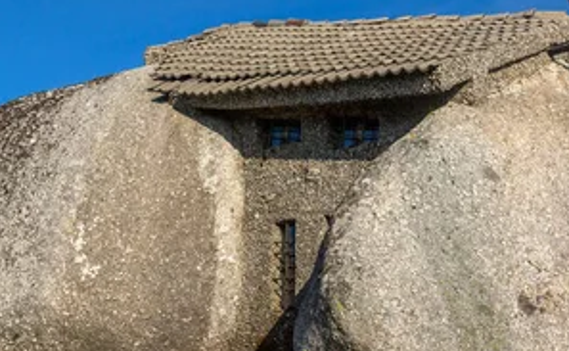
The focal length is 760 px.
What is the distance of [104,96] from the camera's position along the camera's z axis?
1527 cm

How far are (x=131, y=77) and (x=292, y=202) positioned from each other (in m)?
4.51

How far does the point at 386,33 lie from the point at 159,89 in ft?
14.0

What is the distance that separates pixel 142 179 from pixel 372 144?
4.22 m

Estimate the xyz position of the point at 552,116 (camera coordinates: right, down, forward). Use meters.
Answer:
(3.91, -0.88, 10.87)

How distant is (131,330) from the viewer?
13.0m

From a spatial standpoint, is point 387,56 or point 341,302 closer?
point 341,302

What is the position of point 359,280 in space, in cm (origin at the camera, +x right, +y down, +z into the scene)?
(85, 120, 862)

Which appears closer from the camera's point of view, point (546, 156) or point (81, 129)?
point (546, 156)

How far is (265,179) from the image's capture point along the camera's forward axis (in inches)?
536

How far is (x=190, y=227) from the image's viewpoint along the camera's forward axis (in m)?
13.5

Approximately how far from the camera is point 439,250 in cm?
895

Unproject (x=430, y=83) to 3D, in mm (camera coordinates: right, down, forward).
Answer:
(2071, -1310, 10801)

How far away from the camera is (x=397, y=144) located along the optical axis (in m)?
10.1

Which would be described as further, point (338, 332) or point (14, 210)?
point (14, 210)

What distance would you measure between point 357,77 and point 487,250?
382 centimetres

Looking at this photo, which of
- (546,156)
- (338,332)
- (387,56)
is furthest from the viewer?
(387,56)

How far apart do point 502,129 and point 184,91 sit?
6.03 metres

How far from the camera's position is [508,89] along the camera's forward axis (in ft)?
36.5

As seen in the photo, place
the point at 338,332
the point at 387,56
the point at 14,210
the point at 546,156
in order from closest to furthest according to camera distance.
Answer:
the point at 338,332 → the point at 546,156 → the point at 387,56 → the point at 14,210

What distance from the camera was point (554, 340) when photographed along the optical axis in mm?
8244

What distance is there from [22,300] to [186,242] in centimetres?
286

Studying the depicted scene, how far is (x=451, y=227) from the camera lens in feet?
29.9
